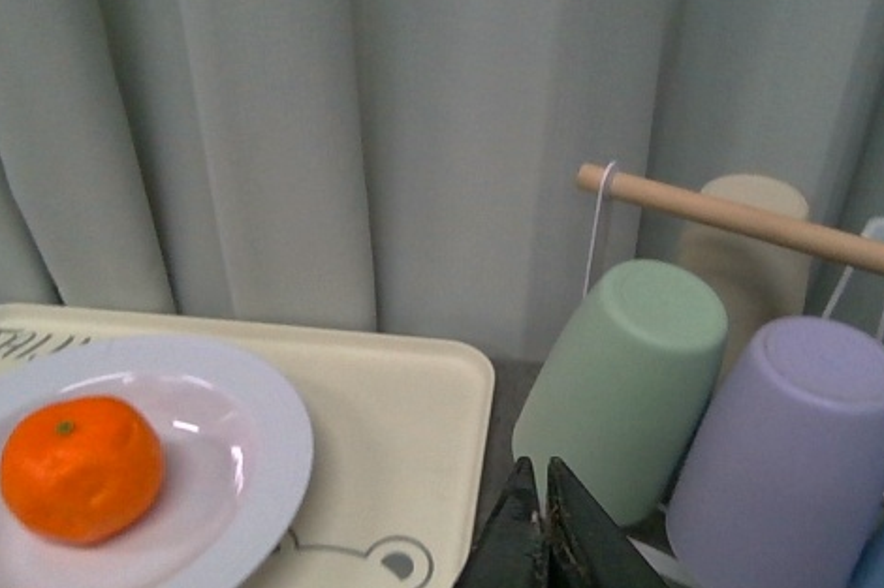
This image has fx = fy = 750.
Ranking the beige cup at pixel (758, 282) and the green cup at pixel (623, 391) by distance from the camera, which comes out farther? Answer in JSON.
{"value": "beige cup"}

